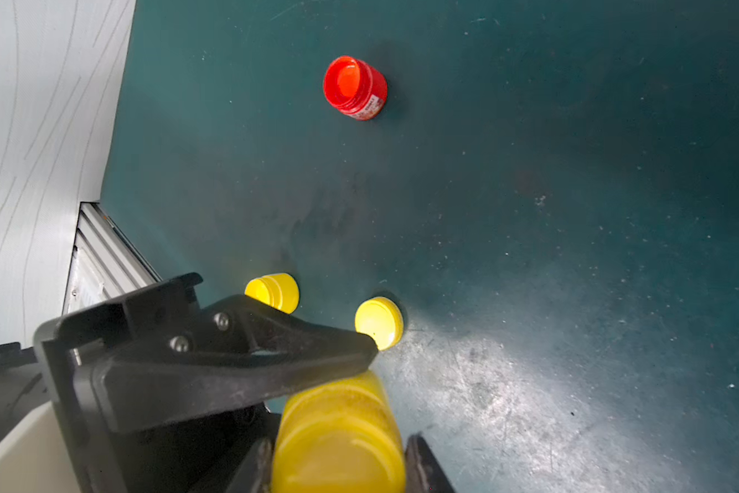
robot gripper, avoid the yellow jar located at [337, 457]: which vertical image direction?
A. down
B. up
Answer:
A
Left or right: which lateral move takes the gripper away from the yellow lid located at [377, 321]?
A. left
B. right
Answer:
A
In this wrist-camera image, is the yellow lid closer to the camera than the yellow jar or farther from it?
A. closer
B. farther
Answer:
B
